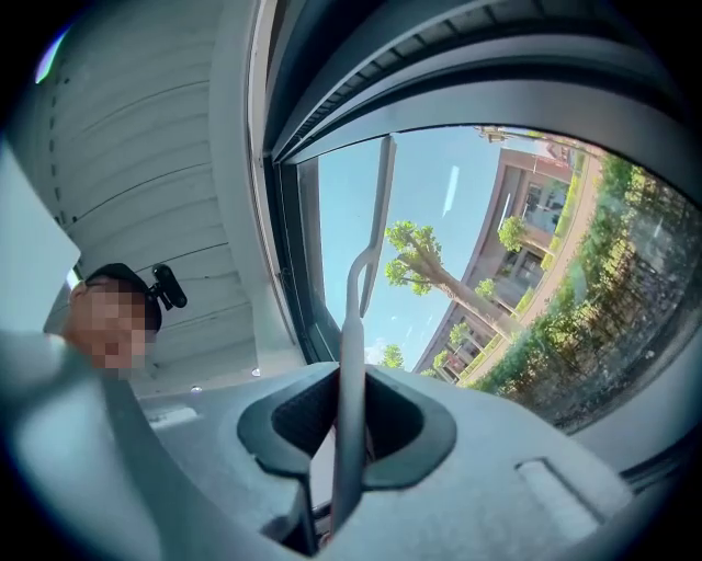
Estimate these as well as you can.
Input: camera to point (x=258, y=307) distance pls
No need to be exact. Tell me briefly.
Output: Close to 1045 mm.
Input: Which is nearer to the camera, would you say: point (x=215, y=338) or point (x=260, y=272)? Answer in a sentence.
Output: That's point (x=260, y=272).
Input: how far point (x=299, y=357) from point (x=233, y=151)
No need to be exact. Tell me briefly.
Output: ~1335 mm
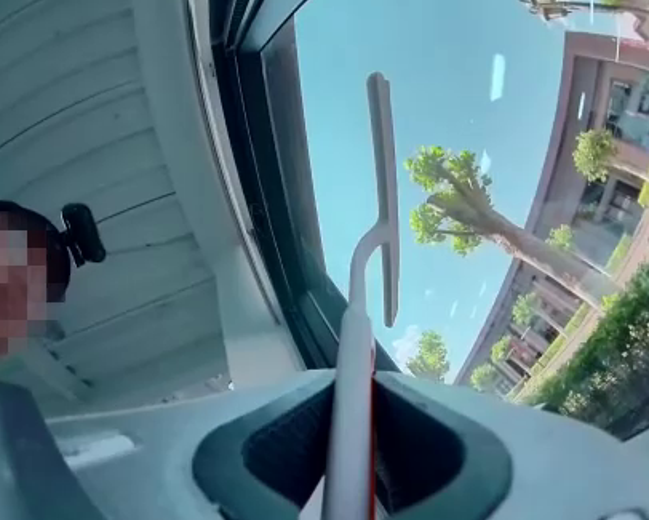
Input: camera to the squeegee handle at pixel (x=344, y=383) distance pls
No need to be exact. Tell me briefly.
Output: Close to 98 mm.
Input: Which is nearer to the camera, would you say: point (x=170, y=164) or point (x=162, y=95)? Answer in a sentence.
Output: That's point (x=162, y=95).
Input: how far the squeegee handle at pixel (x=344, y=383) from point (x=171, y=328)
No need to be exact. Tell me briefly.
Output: ~2197 mm
